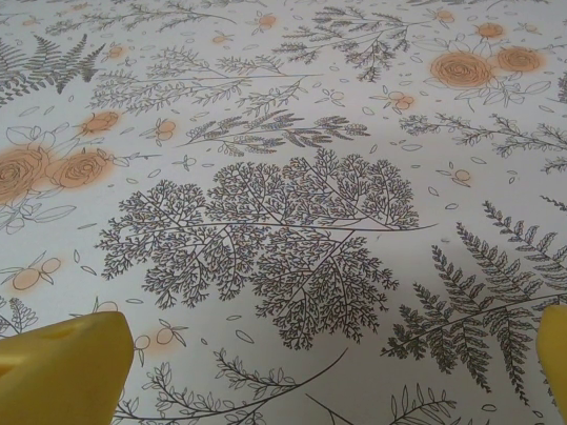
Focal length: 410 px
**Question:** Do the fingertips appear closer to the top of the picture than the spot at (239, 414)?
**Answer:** yes

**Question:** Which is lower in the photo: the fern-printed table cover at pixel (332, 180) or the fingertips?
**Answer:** the fingertips

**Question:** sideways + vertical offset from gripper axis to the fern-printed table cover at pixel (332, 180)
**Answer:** right: 0.001 meters, then down: 0.024 meters

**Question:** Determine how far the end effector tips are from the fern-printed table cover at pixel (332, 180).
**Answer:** 0.128 meters

